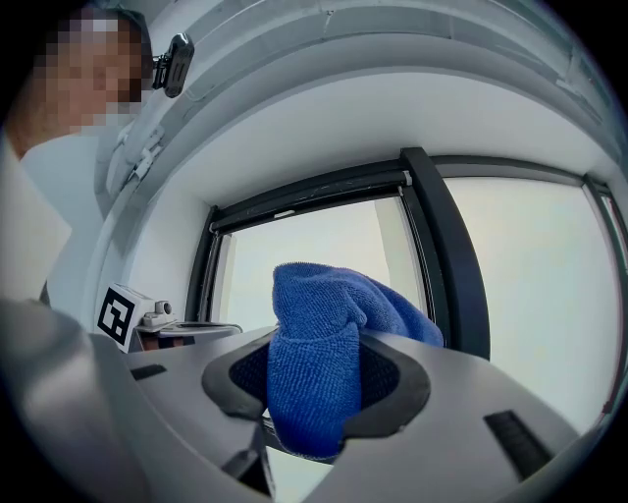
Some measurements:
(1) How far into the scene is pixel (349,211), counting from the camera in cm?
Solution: about 52.8 centimeters
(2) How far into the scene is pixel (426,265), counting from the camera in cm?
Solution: about 30.6 centimeters
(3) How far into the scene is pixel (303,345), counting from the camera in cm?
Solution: about 7.1 centimeters
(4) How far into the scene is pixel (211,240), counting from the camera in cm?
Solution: about 62.5 centimeters
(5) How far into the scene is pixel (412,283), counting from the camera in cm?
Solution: about 37.4 centimeters
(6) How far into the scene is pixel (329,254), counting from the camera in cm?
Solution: about 50.1 centimeters
